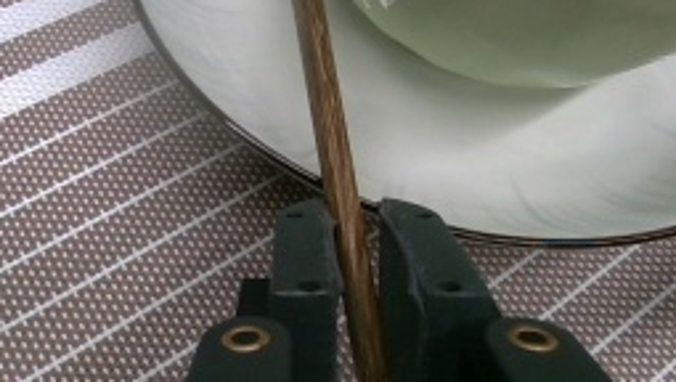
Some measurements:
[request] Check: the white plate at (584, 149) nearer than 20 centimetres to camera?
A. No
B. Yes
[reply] B
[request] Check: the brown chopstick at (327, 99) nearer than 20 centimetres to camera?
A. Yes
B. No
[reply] A
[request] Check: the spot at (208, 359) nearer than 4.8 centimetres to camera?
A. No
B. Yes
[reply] A
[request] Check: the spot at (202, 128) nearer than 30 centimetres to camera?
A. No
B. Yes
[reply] B
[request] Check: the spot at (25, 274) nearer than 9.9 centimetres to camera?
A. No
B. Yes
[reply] A
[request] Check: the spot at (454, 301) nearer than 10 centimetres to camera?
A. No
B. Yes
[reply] B
